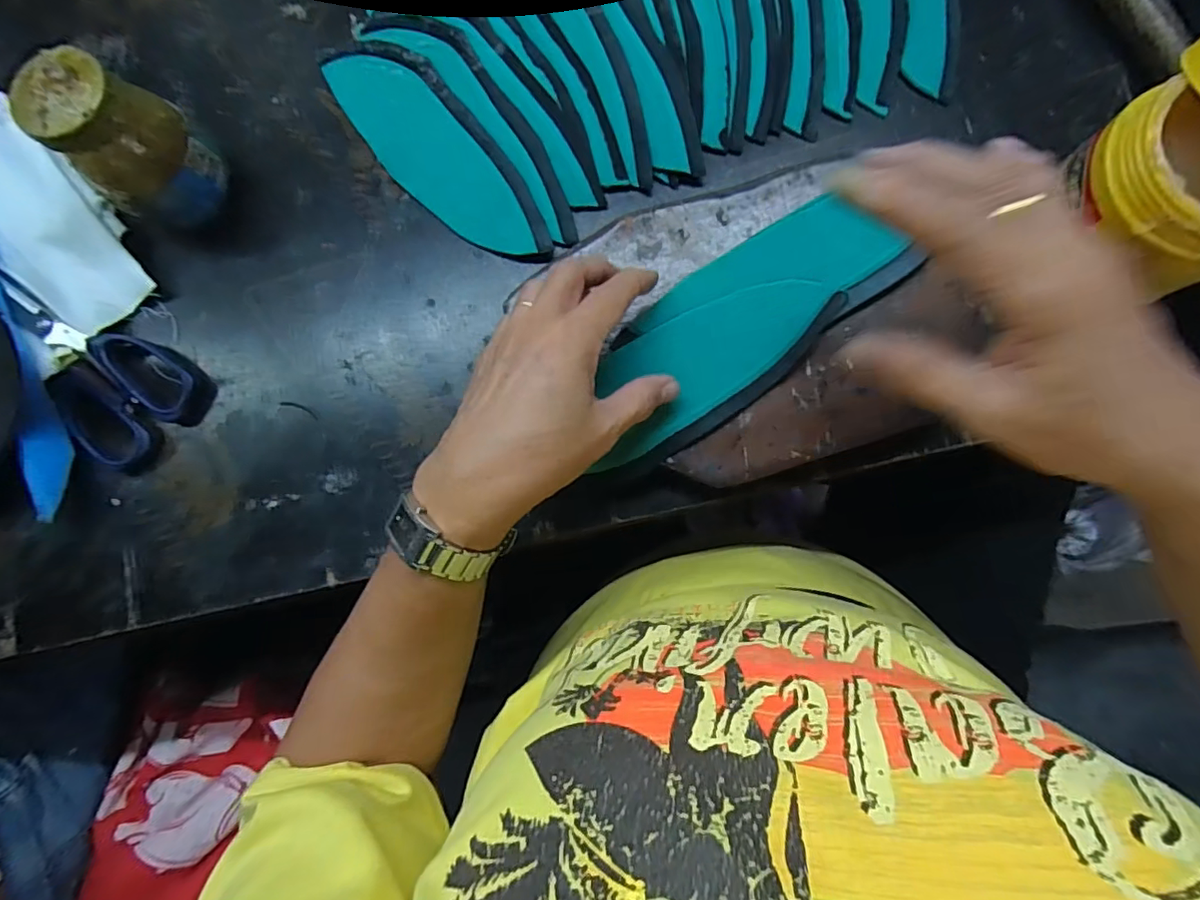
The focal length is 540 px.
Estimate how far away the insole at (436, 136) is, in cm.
36.6
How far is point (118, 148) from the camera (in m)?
0.304
